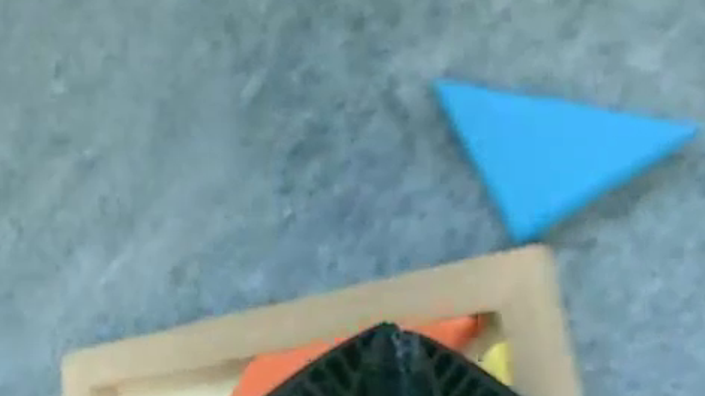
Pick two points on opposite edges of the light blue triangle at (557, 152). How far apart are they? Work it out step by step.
True size ≈ 2.6 cm
Endpoints: (543, 233), (566, 101)
Apparent size = √((566 - 543)² + (233 - 101)²) = 134 px
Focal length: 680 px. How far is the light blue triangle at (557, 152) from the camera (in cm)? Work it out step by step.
Distance = focal length × true size / apparent size = 680 × 2.6 / 134 = 13.2 cm
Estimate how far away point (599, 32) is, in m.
0.13
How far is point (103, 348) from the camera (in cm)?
17.9
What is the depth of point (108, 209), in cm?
19.2
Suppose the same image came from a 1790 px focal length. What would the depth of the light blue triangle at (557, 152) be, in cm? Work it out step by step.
Distance = focal length × true size / apparent size = 1790 × 2.6 / 134 = 34.7 cm
